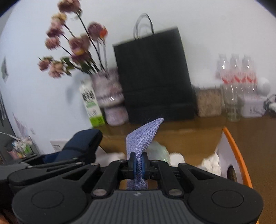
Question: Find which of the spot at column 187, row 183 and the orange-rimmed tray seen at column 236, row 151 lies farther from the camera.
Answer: the orange-rimmed tray seen at column 236, row 151

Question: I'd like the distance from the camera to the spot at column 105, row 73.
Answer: 46.7 centimetres

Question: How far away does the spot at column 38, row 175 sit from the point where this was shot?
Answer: 9.0 centimetres

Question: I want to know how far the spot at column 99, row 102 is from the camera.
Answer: 53.6 centimetres

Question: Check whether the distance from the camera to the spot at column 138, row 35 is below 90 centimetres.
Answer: yes

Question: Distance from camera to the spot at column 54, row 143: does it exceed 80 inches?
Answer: no

